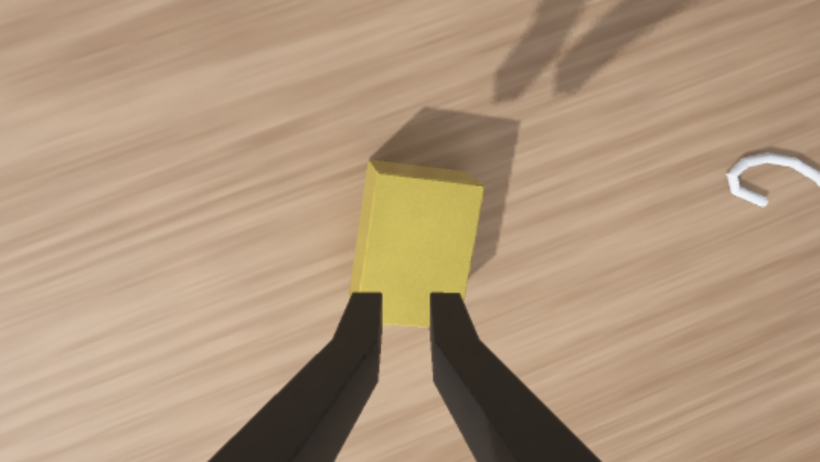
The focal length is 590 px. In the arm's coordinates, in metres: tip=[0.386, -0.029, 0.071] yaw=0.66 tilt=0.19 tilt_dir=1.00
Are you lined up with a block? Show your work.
Block: at (415, 237)
Where the gripper would land: (381, 253)
Gap right in the image ~ 0.010 m
Gap up in the image ~ 0.005 m
Image right, in the arm's axes = (cos(yaw), sin(yaw)) = (cos(0.66), sin(0.66)) = (0.790, 0.613)
Image up, in the arm's axes = (-sin(yaw), cos(yaw)) = (-0.613, 0.790)
Move = gap right * image right + gap up * image up = 0.010 * (0.790, 0.613) + 0.005 * (-0.613, 0.790) = (0.005, 0.010) m
Target = tip + move = (0.386, -0.029) + (0.005, 0.010) = (0.391, -0.019) m
Distance to move = sqrt(0.005**2 + 0.010**2) = 0.011 m
Lined up (within 0.02 m)? 0.011 < 0.02, so yes
